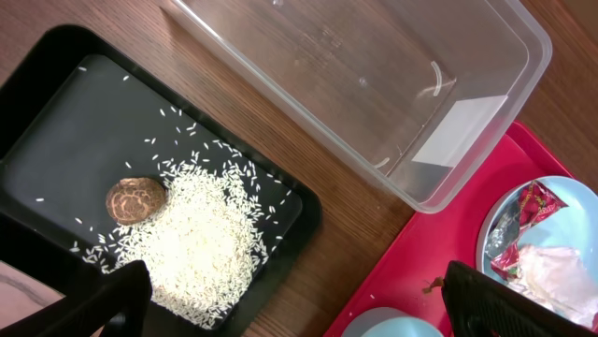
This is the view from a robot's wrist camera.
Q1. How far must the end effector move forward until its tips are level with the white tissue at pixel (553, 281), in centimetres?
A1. 17 centimetres

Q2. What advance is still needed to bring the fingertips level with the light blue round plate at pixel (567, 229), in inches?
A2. 9 inches

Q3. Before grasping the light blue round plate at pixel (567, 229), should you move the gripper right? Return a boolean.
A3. true

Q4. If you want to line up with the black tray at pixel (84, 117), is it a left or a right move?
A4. left

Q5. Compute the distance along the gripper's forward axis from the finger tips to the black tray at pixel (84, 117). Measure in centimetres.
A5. 20 centimetres

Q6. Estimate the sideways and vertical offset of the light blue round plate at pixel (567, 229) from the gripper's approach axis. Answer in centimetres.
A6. right: 33 centimetres; down: 16 centimetres

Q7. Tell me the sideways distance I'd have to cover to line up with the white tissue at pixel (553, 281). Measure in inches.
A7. right: 11 inches

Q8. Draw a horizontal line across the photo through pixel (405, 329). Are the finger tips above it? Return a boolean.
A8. true

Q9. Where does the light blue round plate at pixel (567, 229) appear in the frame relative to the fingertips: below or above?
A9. above

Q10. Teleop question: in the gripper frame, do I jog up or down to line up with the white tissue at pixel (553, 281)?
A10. down

